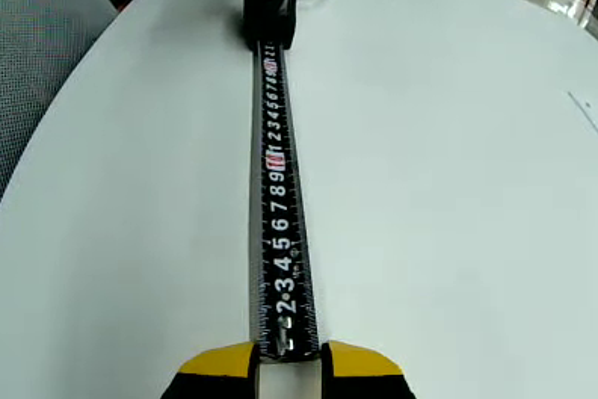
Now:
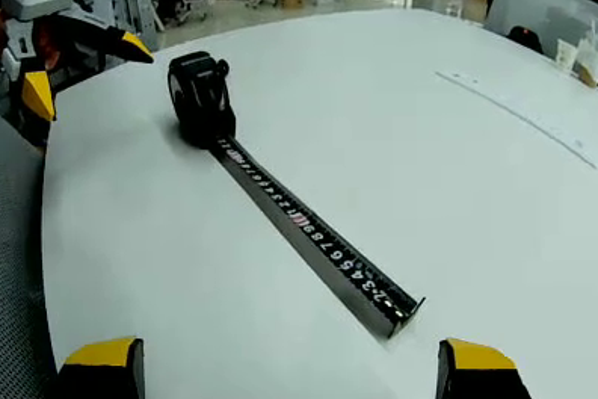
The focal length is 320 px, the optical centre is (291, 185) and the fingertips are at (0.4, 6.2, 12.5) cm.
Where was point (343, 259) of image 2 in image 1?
[283, 234]
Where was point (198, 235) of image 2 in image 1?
[177, 132]
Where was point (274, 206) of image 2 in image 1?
[260, 133]
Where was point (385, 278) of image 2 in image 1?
[308, 289]
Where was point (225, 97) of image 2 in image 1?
[290, 2]
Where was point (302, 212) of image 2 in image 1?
[286, 154]
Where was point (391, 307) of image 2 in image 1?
[285, 329]
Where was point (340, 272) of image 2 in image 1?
[264, 248]
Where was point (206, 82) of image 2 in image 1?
out of view
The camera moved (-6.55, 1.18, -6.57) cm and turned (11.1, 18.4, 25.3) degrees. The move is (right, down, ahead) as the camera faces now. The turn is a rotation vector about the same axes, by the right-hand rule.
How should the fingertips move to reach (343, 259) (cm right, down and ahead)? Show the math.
In image 1: (283, 234)
Lens distortion: small
With the camera's turn undone = (283, 234) rotated by (-11.1, -18.4, -25.3) degrees = (215, 325)
Disparity in x = 215 − 343 = -128 px
Pixels from centre = 215 − 291 = -76 px
Depth = (focal length × move right − pixels from centre × move ahead) / disparity = (320 × (-6.55) − (-76) × (-6.57)) / (-128) = (-2096 − 499.32) / (-128) = -2595.32 / (-128) = 20.3 cm
Right of the camera = (x − centre x) × depth / focal length = (343 − 291) × 20.3 / 320 = 3.3 cm
Down from the camera = (y − centre y) × depth / focal length = (259 − 185) × 20.3 / 320 = 4.7 cm
Offset = (right, down, depth) − fingertips = (3.3, 4.7, 20.3) − (0.4, 6.2, 12.5) = (2.9, -1.5, 7.8) cm
Between the fingers? no
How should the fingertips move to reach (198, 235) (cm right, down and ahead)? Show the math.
In image 1: (177, 132)
Lens distortion: small
With the camera's turn undone = (177, 132) rotated by (-11.1, -18.4, -25.3) degrees = (43, 279)
Disparity in x = 43 − 198 = -155 px
Pixels from centre = 43 − 291 = -248 px
Depth = (focal length × move right − pixels from centre × move ahead) / disparity = (320 × (-6.55) − (-248) × (-6.57)) / (-155) = (-2096 − 1629.36) / (-155) = -3725.36 / (-155) = 24.0 cm
Right of the camera ≈ -7.2 cm
Down from the camera ≈ 3.9 cm
Offset = (right, down, depth) − fingertips = (-7.2, 3.9, 24.0) − (0.4, 6.2, 12.5) = (-7.6, -2.3, 11.5) cm
Between the fingers? no
